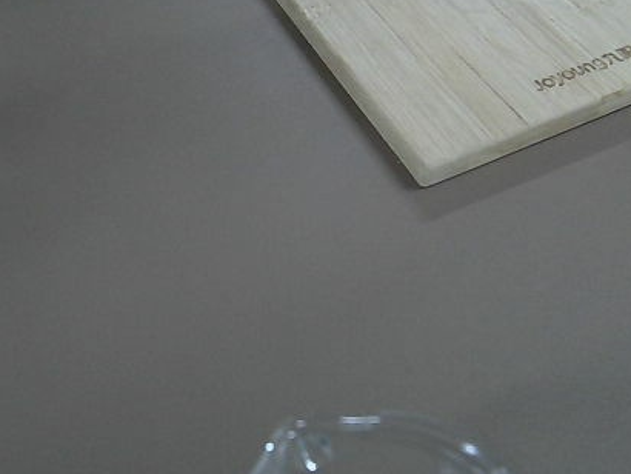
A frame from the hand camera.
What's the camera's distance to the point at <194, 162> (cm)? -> ~38.7 cm
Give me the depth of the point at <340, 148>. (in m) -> ~0.390 m
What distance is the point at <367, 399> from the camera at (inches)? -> ~12.0 in
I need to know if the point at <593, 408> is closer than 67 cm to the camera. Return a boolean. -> true
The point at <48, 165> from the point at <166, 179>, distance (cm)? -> ~6.8 cm
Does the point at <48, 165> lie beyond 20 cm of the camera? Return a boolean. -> true
